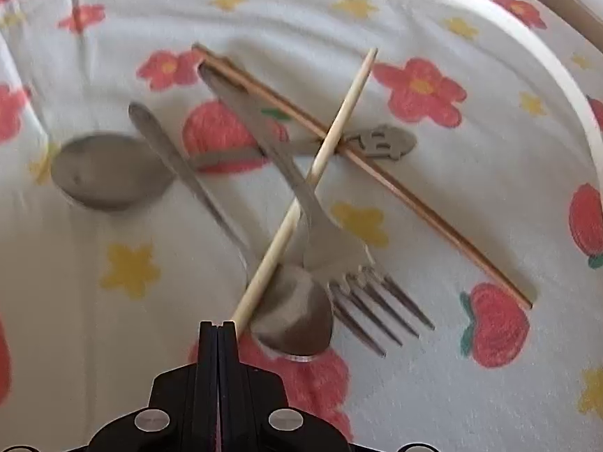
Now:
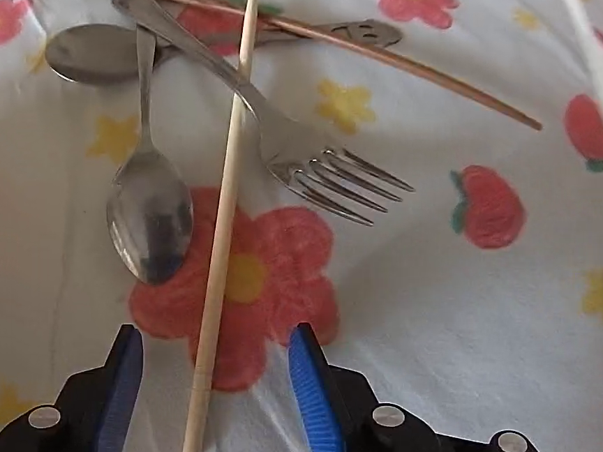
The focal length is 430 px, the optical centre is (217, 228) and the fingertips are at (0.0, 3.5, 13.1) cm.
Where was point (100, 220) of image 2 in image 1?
[120, 360]
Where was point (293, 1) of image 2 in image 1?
[304, 99]
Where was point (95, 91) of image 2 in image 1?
[106, 216]
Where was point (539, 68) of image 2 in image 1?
[545, 159]
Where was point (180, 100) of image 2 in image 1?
[195, 225]
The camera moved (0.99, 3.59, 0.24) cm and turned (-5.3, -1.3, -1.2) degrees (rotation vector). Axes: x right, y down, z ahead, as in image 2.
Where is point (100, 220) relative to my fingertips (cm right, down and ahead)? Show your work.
Same point in image 1: (120, 360)
Lens distortion: small
With the camera's turn undone = (120, 360) rotated by (5.3, 1.3, 1.2) degrees = (130, 315)
Disparity in y = 315 - 220 = 95 px
Pixels from centre = 315 - 228 = 87 px
Depth = (focal length * move down - pixels from centre * move ahead) / disparity = (430 * 3.59 - 87 * 0.24) / 95 = (1543.7 - 20.88) / 95 = 1522.82 / 95 = 16.0 cm
Right of the camera = (x - centre x) * depth / focal length = (100 - 217) * 16.0 / 430 = -4.4 cm
Down from the camera = (y - centre y) * depth / focal length = (220 - 228) * 16.0 / 430 = -0.3 cm
From the fingertips = (right, down, depth) - fingertips = (-4.4, -0.3, 16.0) - (0.0, 3.5, 13.1) = (-4.4, -3.8, 2.9) cm
Between the fingers? no
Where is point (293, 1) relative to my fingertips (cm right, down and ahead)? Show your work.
Same point in image 1: (304, 99)
Lens distortion: too large to triangulate
Estimated depth: about 19.3 cm
Right of the camera: about 3.9 cm
Down from the camera: about -11.5 cm
From the fingertips = (right, down, depth) - fingertips = (3.9, -11.5, 19.3) - (0.0, 3.5, 13.1) = (3.9, -15.0, 6.2) cm
Between the fingers? no
